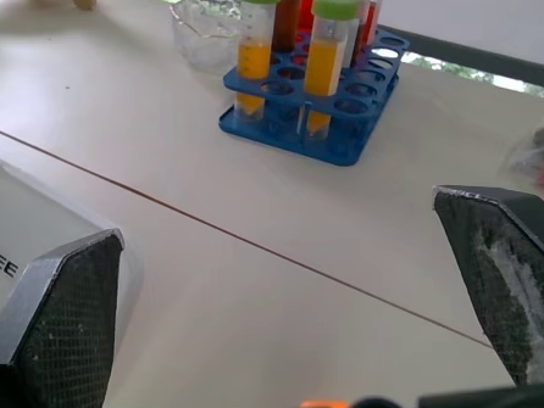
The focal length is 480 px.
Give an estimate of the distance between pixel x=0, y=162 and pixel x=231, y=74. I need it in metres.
Looks like 0.251 m.
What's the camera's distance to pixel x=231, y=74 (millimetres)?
430 mm, roughly.
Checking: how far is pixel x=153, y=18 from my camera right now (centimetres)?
It's 66.9 cm away.
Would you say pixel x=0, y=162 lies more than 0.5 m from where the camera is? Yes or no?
no
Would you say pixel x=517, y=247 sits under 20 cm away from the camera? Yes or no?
yes
